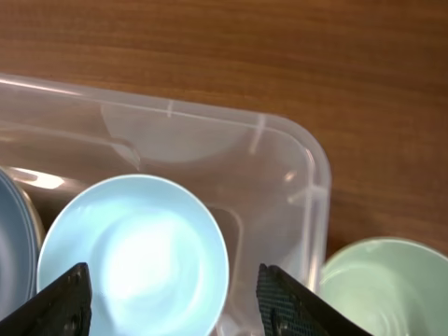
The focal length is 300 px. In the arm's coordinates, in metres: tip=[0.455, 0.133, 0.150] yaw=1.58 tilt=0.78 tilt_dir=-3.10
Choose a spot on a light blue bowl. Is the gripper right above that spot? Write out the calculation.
Light blue bowl: pixel (135, 228)
Spot straight below the gripper: (188, 277)
Offset right in the image: about -0.041 m
Offset up in the image: about 0.035 m
Image right, in the arm's axes = (cos(yaw), sin(yaw)) = (cos(1.58), sin(1.58)) = (-0.009, 1.000)
Image up, in the arm's axes = (-sin(yaw), cos(yaw)) = (-1.000, -0.009)
Move = offset right * image right + offset up * image up = -0.041 * (-0.009, 1.000) + 0.035 * (-1.000, -0.009) = (-0.035, -0.041) m
Goal = tip + move = (0.455, 0.133) + (-0.035, -0.041) = (0.420, 0.092) m
Distance to move = sqrt((-0.035)^2 + (-0.041)^2) = 0.054 m
Lined up (within 0.02 m)? 0.054 >= 0.02, so no
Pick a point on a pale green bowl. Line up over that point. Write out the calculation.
Pale green bowl: pixel (393, 285)
Spot straight below the gripper: (188, 277)
Offset right in the image: about 0.158 m
Offset up in the image: about -0.004 m
Image right, in the arm's axes = (cos(yaw), sin(yaw)) = (cos(1.58), sin(1.58)) = (-0.009, 1.000)
Image up, in the arm's axes = (-sin(yaw), cos(yaw)) = (-1.000, -0.009)
Move = offset right * image right + offset up * image up = 0.158 * (-0.009, 1.000) + (-0.004) * (-1.000, -0.009) = (0.003, 0.158) m
Goal = tip + move = (0.455, 0.133) + (0.003, 0.158) = (0.458, 0.291) m
Distance to move = sqrt(0.003^2 + 0.158^2) = 0.158 m
Lined up before the move (within 0.02 m)? 0.158 >= 0.02, so no
